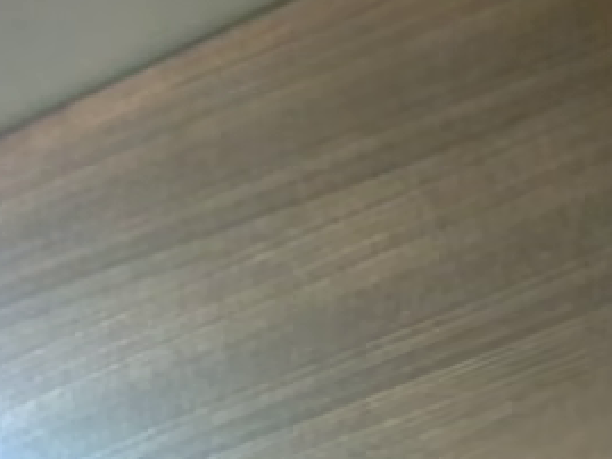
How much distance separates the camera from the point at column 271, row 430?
Its depth is about 40.5 centimeters.
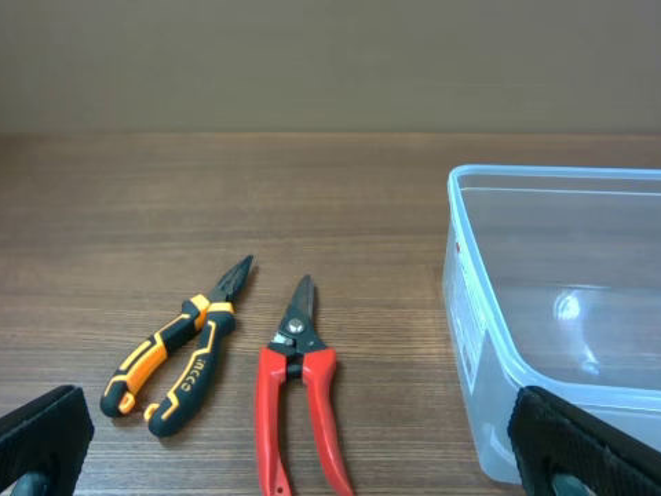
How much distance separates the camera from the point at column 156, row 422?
Its depth is about 24.5 centimeters.
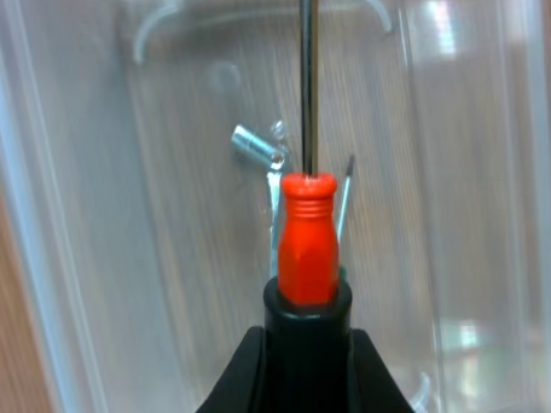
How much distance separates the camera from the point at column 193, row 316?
Its depth is about 24.6 centimeters.
